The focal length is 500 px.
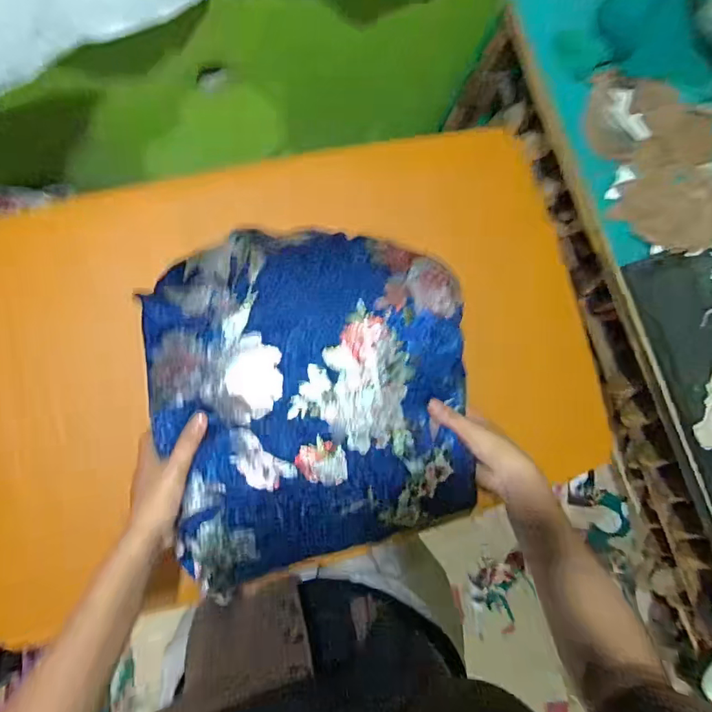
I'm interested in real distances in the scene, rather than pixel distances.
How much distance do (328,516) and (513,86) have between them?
37.97 inches

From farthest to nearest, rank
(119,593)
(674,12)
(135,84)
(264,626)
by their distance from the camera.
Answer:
(135,84)
(674,12)
(119,593)
(264,626)

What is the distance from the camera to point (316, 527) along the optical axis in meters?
0.459

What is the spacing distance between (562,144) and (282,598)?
78.0 centimetres

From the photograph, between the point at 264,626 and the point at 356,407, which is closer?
the point at 264,626

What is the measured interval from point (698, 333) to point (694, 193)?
0.218m

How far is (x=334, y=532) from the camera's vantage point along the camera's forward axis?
0.467 m

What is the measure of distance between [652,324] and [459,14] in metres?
0.625

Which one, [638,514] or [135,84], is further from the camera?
[638,514]

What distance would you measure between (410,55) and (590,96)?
1.077 ft

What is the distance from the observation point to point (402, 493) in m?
0.482

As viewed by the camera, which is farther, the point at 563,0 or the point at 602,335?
the point at 602,335

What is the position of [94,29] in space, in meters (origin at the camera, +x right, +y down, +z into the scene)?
(-0.368, -0.460, 0.698)

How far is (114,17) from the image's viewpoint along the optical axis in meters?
0.699

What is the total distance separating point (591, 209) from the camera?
0.795 m

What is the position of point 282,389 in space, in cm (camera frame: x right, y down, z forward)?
(-6.7, 3.1, 45.3)

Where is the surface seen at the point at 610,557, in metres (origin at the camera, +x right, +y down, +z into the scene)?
(0.633, 0.501, 1.233)

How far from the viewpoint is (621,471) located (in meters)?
1.153

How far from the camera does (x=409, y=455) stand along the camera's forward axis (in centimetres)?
47.9

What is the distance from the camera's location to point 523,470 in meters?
0.484

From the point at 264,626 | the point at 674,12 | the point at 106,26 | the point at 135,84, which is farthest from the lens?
the point at 135,84

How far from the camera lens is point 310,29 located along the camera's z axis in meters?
0.863

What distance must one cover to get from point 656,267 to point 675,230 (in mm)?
67
